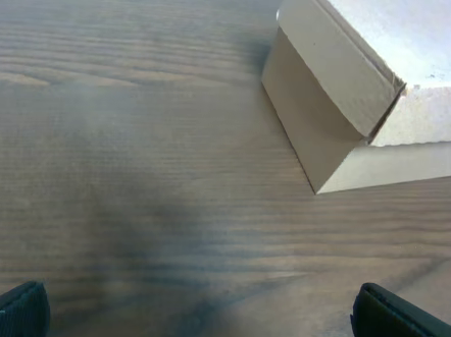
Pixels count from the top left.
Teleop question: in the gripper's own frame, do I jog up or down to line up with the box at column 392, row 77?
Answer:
Up.
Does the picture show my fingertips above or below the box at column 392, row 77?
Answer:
Below.
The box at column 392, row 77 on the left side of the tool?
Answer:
No
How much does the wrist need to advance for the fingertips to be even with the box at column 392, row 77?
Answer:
10.7 cm.
